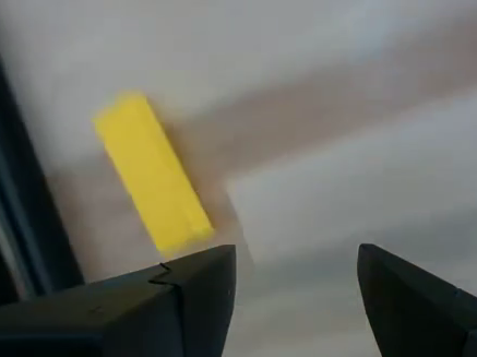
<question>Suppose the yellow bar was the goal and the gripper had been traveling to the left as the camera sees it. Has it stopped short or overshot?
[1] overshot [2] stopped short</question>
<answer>[2] stopped short</answer>
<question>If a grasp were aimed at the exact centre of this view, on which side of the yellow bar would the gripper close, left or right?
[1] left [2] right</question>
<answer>[2] right</answer>
